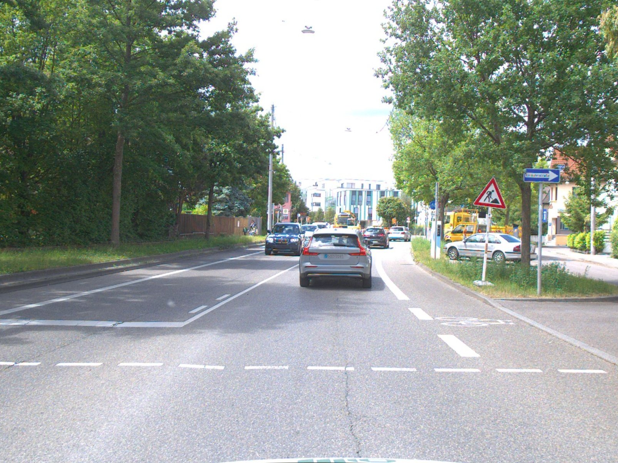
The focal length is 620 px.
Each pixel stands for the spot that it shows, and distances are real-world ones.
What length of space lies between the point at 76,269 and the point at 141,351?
10962mm

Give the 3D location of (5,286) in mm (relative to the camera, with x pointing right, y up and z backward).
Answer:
(-6745, -1157, -13946)

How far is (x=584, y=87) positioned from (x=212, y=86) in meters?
14.2

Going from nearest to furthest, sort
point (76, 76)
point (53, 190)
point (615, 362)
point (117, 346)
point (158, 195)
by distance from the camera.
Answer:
point (615, 362) < point (117, 346) < point (76, 76) < point (53, 190) < point (158, 195)

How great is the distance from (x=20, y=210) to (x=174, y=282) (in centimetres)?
1324

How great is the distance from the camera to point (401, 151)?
136ft

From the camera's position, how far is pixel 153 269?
21488mm

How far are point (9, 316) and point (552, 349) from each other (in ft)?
28.0

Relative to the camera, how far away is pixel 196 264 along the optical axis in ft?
79.0

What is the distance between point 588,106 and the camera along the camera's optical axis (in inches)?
566

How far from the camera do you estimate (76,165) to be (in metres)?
27.4

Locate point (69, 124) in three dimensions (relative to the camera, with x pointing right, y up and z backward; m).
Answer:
(-10.79, 4.60, -28.19)

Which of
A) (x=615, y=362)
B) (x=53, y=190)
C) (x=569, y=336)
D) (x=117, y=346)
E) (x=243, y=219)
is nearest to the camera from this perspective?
(x=615, y=362)

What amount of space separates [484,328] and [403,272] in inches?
463

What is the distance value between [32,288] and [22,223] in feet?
38.4

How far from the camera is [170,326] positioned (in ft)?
31.7

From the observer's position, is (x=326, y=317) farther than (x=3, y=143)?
No

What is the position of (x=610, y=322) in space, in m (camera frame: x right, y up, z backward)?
(5.12, -1.47, -10.57)

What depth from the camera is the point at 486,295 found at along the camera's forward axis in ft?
44.2

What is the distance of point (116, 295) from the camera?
538 inches

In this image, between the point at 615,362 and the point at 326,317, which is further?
the point at 326,317

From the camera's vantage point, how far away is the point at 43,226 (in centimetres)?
2604

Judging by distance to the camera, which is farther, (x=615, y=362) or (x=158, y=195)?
(x=158, y=195)
